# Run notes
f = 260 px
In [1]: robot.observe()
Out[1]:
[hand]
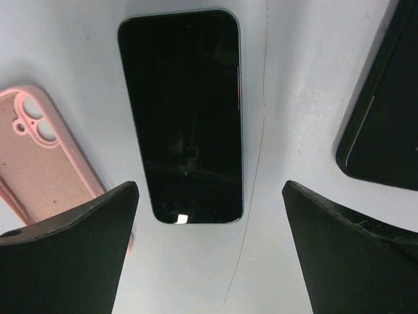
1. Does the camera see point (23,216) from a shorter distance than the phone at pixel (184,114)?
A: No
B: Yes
A
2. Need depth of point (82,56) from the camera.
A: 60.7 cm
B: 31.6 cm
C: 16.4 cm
C
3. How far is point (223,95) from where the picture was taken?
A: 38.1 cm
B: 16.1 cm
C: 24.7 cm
B
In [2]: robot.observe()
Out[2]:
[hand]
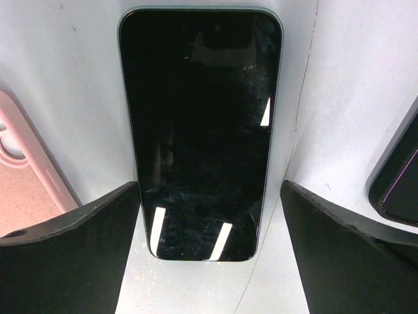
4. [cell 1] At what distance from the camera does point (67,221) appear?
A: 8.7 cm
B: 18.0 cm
A
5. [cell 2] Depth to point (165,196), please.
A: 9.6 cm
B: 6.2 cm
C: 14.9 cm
C
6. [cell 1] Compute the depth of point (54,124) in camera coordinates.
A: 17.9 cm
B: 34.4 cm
A
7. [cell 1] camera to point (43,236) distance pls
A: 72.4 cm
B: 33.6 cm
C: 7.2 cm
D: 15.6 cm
C
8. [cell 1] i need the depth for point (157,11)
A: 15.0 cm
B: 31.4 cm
A
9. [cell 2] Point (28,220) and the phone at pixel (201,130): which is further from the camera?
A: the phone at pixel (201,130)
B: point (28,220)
B
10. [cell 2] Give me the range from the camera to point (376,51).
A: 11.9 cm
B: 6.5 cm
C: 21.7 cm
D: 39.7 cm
A
